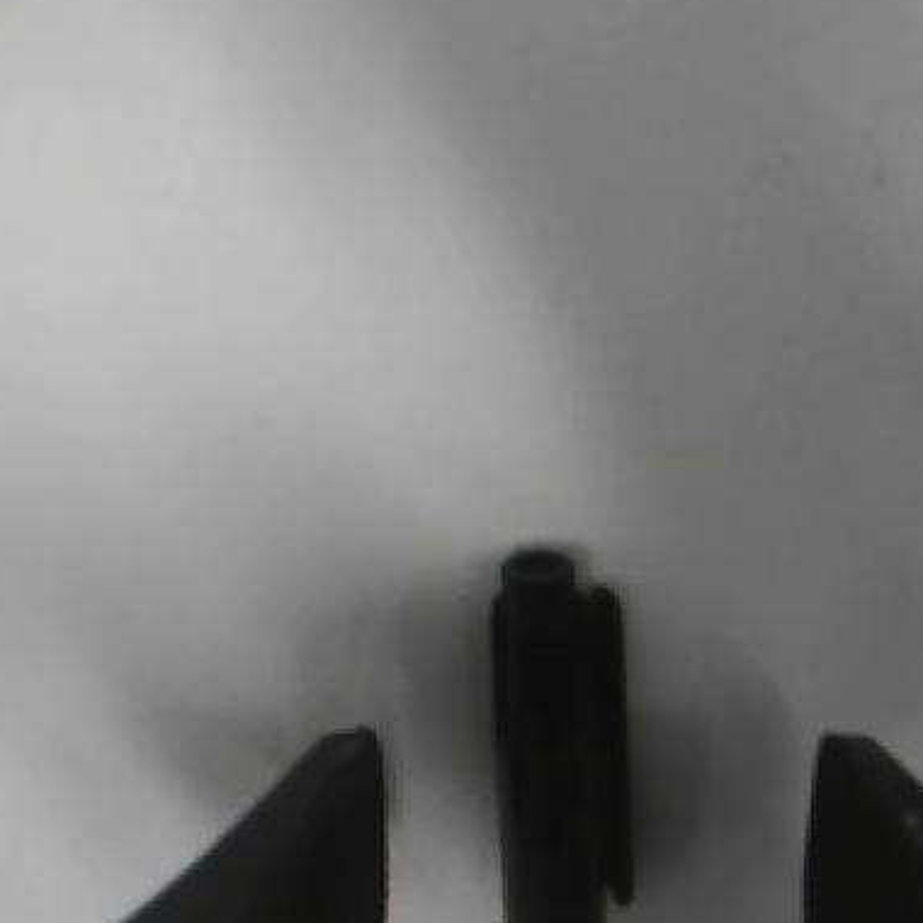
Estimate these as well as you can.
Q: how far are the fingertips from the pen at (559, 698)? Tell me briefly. The straight-line distance between the gripper tips and the pen at (559, 698) is 1.3 centimetres.
